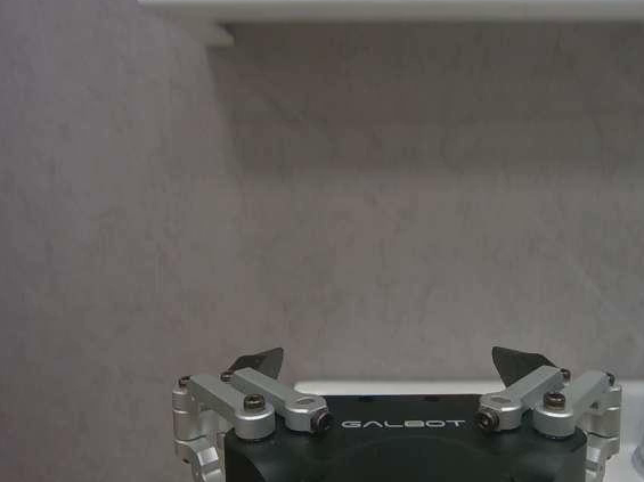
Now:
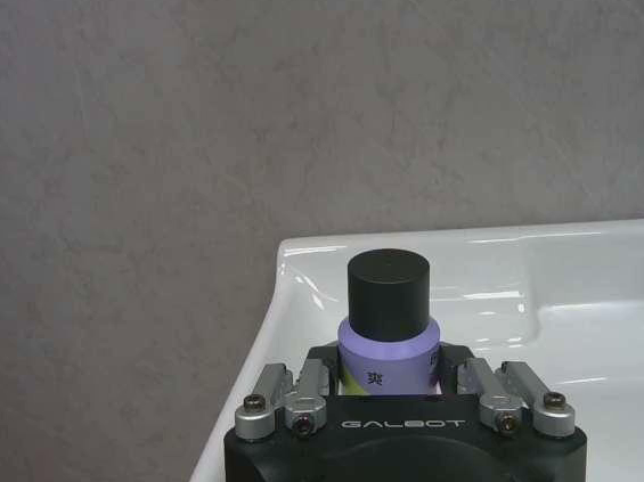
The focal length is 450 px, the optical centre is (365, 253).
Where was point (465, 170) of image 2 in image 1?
[439, 339]
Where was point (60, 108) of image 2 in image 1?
[139, 277]
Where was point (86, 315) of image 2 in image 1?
[126, 430]
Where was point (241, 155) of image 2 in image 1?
[270, 318]
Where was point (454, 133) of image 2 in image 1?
[431, 313]
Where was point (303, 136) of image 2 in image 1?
[319, 308]
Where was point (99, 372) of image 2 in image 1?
[128, 479]
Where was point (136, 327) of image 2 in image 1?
[166, 443]
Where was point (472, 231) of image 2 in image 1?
[443, 385]
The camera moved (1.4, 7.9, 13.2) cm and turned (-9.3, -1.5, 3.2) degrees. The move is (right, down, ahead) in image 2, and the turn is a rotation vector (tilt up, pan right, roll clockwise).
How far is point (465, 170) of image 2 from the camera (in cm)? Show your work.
In image 1: (439, 339)
Lens distortion: small
Without the rotation = (439, 339) rotated by (9.3, 1.5, -3.2) degrees = (452, 261)
Shift in y = 261 - 170 = 91 px
Pixels from centre = 261 - 253 = 8 px
Depth = (focal length × move down - pixels from centre × move ahead) / shift = (450 × 7.9 - 8 × 13.2) / 91 = (3555 - 105.6) / 91 = 3449.4 / 91 = 37.9 cm
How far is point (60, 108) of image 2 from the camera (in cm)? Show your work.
In image 1: (139, 277)
Lens distortion: small
Without the rotation = (139, 277) rotated by (9.3, 1.5, -3.2) degrees = (153, 216)
Shift in y = 216 - 108 = 108 px
Pixels from centre = 216 - 253 = -37 px
Depth = (focal length × move down - pixels from centre × move ahead) / shift = (450 × 7.9 - (-37) × 13.2) / 108 = (3555 - (-488.4)) / 108 = 4043.4 / 108 = 37.4 cm
